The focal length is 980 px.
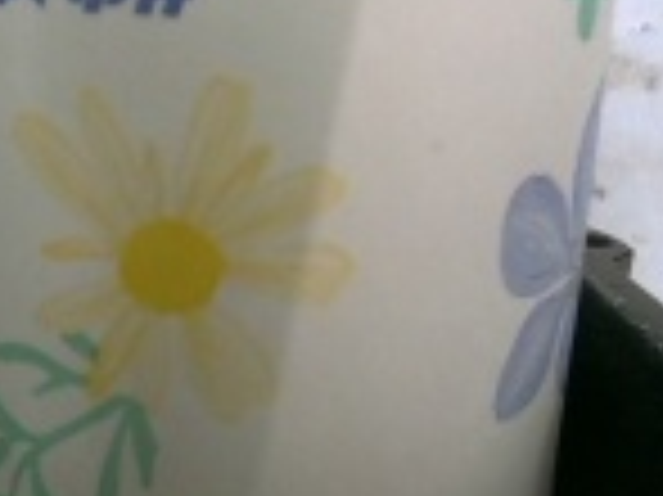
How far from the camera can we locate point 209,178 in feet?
0.231

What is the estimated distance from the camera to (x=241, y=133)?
2.75 inches

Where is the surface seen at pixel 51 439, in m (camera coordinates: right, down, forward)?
(-0.022, 0.015, 0.075)

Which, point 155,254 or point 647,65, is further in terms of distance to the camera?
point 647,65

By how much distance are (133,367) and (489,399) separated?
0.097 ft

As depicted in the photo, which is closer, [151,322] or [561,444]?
[151,322]

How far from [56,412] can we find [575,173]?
4.7 centimetres

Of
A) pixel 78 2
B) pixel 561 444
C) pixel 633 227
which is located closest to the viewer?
pixel 78 2

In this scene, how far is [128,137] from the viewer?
6.9cm

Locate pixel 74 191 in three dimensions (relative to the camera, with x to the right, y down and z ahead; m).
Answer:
(-0.019, -0.004, 0.070)

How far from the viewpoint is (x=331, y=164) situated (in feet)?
0.236

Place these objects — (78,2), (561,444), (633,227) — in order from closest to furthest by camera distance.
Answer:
(78,2) < (561,444) < (633,227)

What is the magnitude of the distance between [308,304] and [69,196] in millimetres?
19

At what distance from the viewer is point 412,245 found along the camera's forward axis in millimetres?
76

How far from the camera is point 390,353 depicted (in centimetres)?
7.7

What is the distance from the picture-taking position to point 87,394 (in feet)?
0.242

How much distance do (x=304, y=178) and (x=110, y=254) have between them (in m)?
0.015

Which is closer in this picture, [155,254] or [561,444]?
[155,254]

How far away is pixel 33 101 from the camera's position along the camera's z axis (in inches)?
2.72

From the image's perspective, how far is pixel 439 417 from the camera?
0.264ft

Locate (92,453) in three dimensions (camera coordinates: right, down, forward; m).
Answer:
(-0.019, 0.016, 0.075)

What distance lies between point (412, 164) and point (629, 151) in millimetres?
166
